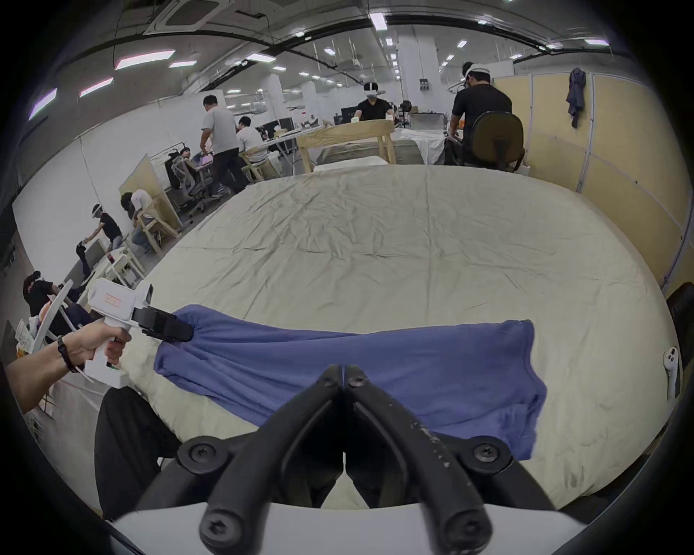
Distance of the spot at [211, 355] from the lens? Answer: Approximately 27.0 centimetres
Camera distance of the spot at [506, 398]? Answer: Approximately 16.2 centimetres
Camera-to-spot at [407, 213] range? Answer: Approximately 50.4 centimetres
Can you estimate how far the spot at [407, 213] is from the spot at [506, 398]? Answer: Approximately 46.0 centimetres
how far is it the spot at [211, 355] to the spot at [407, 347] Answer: Approximately 29.6 centimetres
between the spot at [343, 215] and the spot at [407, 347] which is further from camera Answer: The spot at [343, 215]
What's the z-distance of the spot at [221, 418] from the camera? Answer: Approximately 21.0 centimetres
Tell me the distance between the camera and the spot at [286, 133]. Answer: Approximately 141.0 centimetres
